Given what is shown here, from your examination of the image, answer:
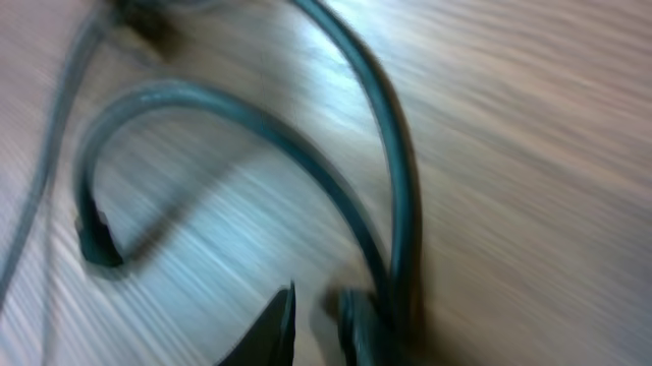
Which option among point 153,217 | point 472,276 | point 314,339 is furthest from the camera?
point 153,217

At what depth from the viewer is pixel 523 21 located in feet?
0.253

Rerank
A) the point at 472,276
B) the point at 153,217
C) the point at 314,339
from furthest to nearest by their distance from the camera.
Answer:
the point at 153,217
the point at 314,339
the point at 472,276

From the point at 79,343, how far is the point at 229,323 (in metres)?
0.101

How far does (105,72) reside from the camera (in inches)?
5.81

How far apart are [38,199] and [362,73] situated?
18.8 cm

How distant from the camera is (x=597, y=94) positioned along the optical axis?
0.071 metres

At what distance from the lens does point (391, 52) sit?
0.091 m

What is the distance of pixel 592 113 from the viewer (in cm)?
7.2

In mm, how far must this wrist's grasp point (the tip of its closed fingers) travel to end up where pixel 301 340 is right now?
21

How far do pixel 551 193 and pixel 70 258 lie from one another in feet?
0.665

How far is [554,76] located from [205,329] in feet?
0.445

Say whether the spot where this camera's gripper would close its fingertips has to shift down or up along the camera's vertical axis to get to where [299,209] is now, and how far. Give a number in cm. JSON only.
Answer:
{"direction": "up", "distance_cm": 2.6}

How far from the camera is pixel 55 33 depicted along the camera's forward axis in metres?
0.165

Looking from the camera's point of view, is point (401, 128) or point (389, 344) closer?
point (389, 344)

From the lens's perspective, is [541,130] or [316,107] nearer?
[541,130]

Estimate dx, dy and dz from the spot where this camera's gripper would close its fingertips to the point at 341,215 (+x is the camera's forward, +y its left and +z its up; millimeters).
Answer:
(4, -6, 25)

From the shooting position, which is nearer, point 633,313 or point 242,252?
point 633,313

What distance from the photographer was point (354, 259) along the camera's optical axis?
0.319 ft

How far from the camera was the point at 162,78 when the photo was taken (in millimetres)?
131

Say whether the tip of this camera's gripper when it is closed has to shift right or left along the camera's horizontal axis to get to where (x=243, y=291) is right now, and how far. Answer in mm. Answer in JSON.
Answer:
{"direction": "left", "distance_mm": 27}

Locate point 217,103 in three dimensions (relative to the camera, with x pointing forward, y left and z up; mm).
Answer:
(119, 38, 29)

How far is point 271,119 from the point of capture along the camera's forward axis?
10.9 cm

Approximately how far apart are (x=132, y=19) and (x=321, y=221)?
0.119 m

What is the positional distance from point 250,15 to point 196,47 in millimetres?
26

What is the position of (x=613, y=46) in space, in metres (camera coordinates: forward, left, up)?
(0.070, -0.062, 0.029)

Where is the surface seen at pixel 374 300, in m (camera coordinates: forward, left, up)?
(0.095, -0.015, -0.034)
